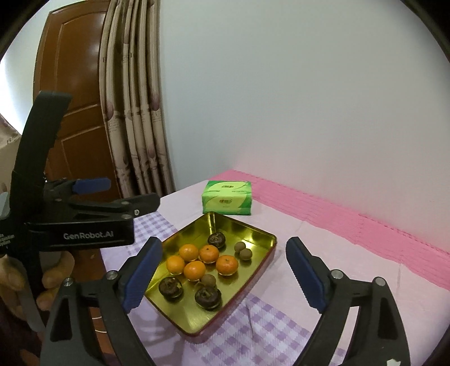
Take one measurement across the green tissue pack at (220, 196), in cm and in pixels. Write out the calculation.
Real span ≈ 13.1 cm
Opposite edges: (201, 196), (251, 198)
Span in the image = √((251 − 201)² + (198 − 196)²) = 50 px
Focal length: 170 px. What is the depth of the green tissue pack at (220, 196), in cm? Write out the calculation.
Distance = focal length × real span ÷ span in the image = 170 × 13.1 ÷ 50 = 44.5 cm
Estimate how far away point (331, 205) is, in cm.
46.4
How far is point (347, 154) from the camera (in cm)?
39.5
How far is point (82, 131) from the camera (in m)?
0.875
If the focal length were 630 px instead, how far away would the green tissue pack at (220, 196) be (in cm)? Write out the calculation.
Distance = focal length × real span ÷ span in the image = 630 × 13.1 ÷ 50 = 165.1 cm
